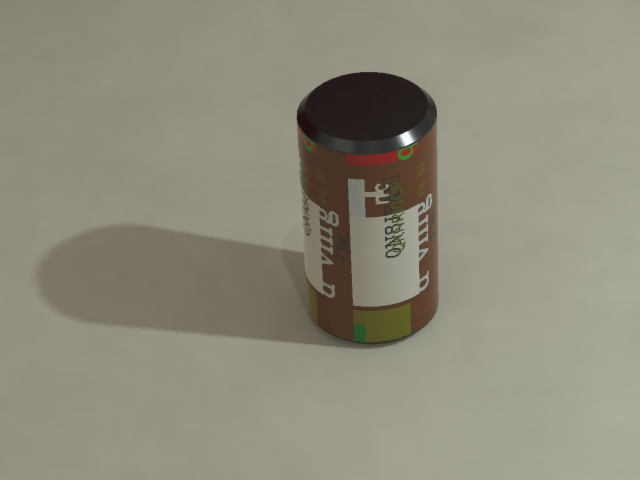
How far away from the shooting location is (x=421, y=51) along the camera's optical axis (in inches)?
51.51

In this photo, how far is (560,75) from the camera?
1.28 metres

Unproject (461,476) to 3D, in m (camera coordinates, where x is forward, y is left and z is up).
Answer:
(1.023, -0.065, -0.108)

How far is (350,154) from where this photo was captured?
102.7 centimetres

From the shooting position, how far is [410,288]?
1.08 metres

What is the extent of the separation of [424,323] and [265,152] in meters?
0.18

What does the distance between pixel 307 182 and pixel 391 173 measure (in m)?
0.04

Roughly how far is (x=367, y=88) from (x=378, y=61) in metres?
0.24

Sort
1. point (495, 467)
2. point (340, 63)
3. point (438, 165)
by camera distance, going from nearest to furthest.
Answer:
point (495, 467), point (438, 165), point (340, 63)

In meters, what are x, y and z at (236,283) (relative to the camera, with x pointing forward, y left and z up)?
(1.143, 0.043, -0.022)

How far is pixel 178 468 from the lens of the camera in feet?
3.40

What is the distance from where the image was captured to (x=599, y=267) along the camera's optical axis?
44.92 inches

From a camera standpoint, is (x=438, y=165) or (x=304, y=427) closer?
(x=304, y=427)

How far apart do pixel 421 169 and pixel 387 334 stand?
3.67 inches

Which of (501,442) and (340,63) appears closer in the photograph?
(501,442)

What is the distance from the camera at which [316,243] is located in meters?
1.07

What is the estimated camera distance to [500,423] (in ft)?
3.45
